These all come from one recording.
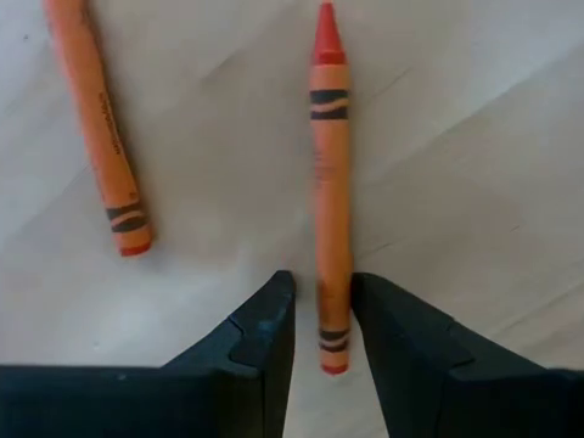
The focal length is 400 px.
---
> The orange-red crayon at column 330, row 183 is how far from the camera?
9.0 centimeters
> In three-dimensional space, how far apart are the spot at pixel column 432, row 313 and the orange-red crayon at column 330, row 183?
3.5 centimeters
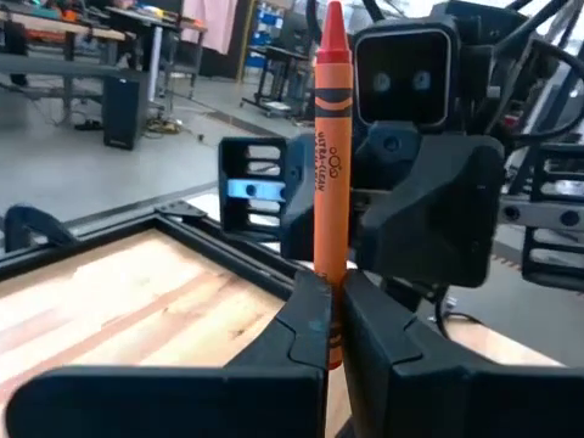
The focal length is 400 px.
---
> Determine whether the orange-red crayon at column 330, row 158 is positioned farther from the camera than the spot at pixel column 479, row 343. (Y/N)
N
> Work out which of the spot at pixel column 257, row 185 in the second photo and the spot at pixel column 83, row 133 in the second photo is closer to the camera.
the spot at pixel column 257, row 185 in the second photo
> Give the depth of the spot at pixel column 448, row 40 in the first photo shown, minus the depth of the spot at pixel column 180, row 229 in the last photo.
-50.5 centimeters
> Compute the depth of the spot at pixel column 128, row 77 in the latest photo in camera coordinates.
325.3 centimeters
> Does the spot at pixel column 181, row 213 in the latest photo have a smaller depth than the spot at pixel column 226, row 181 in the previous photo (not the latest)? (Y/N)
N
